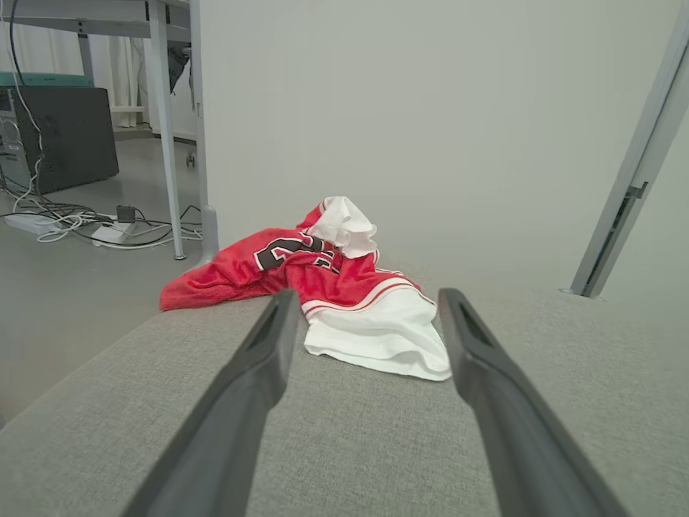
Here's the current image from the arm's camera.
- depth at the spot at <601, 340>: 342mm
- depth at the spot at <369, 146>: 832mm
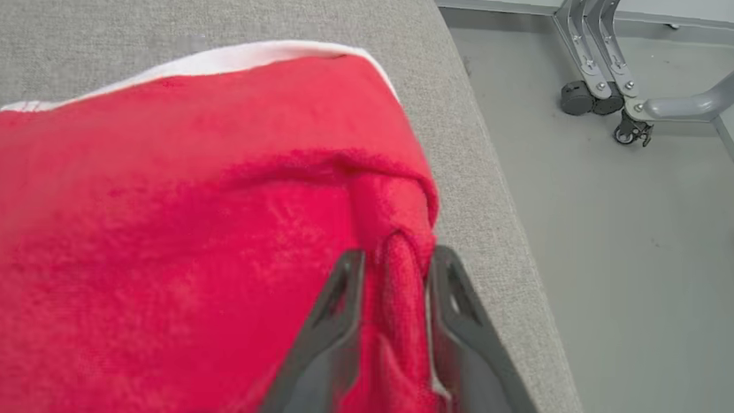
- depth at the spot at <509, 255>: 217mm
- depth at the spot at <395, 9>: 281mm
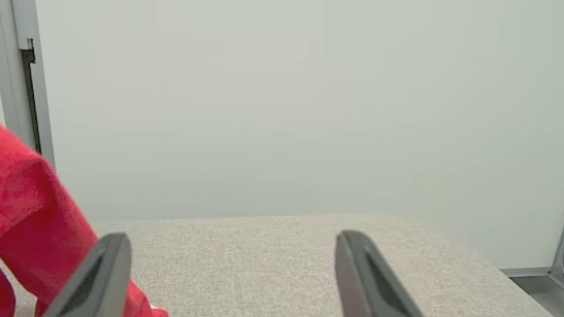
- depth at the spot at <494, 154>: 941mm
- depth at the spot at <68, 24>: 720mm
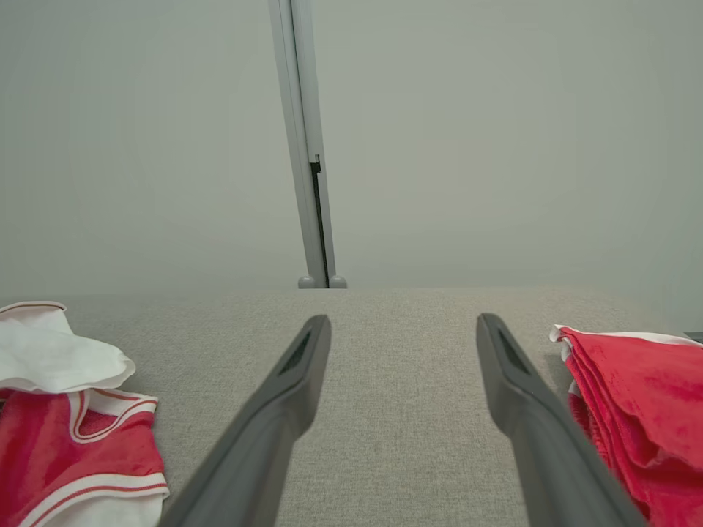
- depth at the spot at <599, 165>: 681mm
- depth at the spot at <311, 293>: 486mm
